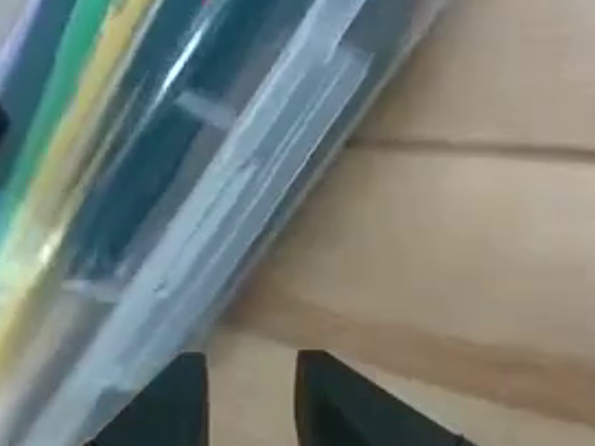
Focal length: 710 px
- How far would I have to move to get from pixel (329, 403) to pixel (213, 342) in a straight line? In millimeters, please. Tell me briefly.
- Around 76 millimetres, point to point.
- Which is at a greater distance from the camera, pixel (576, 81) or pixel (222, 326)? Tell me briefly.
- pixel (222, 326)
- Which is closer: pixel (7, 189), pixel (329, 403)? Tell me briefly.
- Pretty sure it's pixel (329, 403).
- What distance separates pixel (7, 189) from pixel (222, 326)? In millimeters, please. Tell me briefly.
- Close to 72 millimetres.
